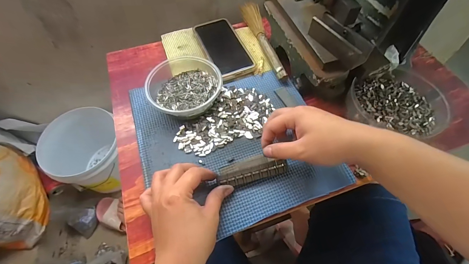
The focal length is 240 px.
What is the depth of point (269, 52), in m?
0.450
